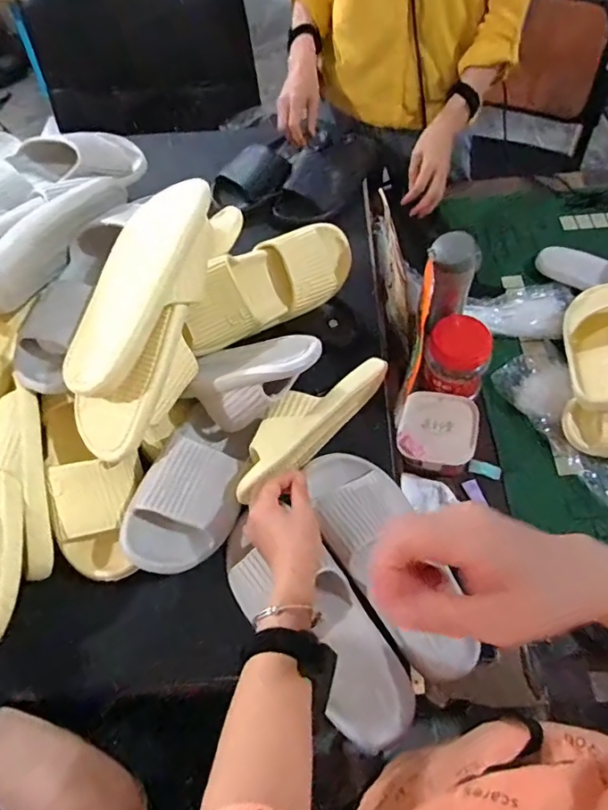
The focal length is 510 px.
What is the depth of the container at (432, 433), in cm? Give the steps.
Opposite edges: (438, 392), (438, 474)
Physical size ≈ 12.3 cm
Size in pixels = 474 − 392 = 82 px
Depth = focal length × physical size ÷ size in pixels = 510 × 12.3 ÷ 82 = 76.5 cm
